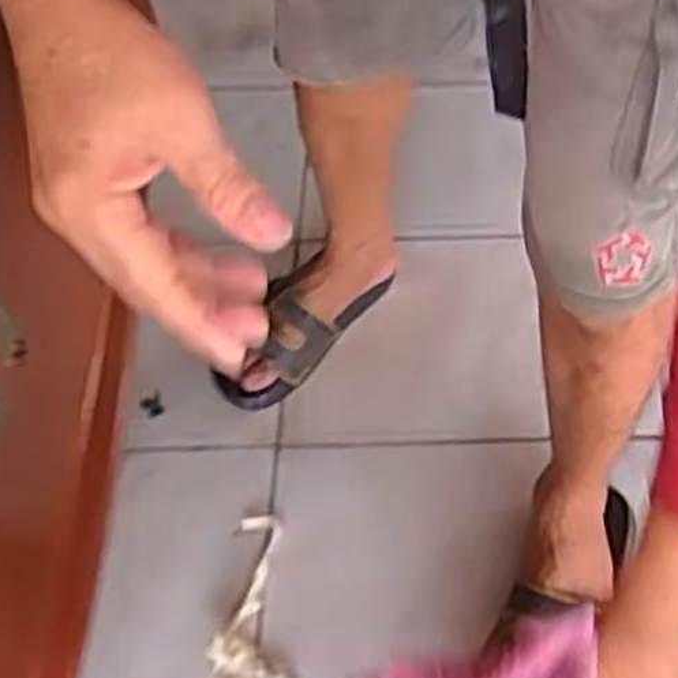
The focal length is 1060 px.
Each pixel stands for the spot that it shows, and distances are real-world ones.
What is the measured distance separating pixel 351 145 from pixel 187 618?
47.8cm

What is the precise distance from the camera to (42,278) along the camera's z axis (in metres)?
0.776

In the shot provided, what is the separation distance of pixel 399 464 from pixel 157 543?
25.5 cm

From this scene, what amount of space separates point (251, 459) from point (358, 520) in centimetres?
14.1

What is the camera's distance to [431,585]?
1026 millimetres

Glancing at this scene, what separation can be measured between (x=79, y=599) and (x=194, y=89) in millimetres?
397

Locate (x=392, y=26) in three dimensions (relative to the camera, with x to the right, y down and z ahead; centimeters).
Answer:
(4.1, -23.9, 80.2)

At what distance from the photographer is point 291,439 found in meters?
1.169

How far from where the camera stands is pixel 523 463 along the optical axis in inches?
43.10

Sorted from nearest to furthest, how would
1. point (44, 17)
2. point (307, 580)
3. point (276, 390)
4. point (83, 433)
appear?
point (44, 17) → point (83, 433) → point (307, 580) → point (276, 390)

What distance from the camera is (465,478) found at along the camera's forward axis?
1099 mm

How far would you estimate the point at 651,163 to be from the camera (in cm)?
59.1

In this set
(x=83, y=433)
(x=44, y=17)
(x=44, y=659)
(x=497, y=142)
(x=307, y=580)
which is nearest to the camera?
(x=44, y=17)

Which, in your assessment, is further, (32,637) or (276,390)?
(276,390)

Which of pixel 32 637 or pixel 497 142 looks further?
pixel 497 142

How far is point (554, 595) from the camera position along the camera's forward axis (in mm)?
974

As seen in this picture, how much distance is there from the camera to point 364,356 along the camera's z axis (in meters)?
1.220

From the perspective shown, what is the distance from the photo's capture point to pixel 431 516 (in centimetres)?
107.9

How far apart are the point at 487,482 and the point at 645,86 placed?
594mm

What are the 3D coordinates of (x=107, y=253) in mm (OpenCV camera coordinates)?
(-90, -34, 430)

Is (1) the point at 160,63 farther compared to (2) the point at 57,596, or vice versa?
(2) the point at 57,596

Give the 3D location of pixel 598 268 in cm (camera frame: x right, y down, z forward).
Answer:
(15.9, -4.4, 63.7)

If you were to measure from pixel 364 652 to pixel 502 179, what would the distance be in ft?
2.056
